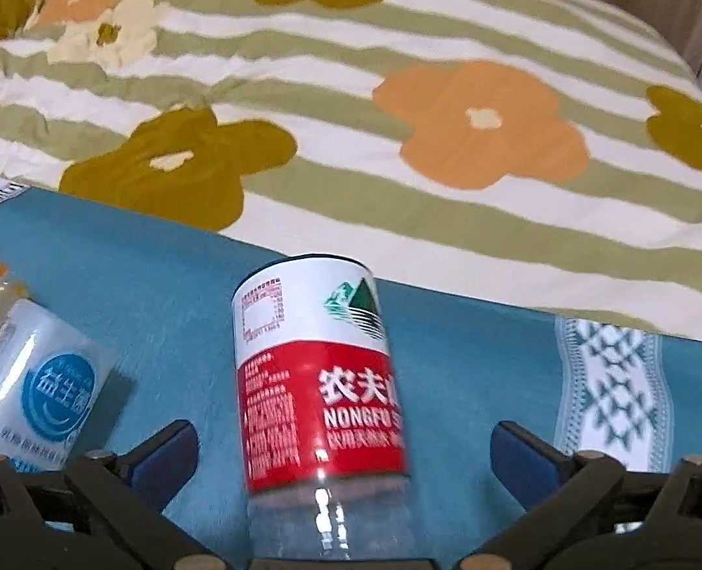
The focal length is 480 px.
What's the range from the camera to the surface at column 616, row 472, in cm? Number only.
7.7
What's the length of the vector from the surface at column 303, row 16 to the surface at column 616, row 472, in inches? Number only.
31.6
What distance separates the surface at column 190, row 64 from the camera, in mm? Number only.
670
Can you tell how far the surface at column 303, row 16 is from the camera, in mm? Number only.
710
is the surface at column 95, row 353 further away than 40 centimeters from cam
No.
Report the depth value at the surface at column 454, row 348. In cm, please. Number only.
23.5
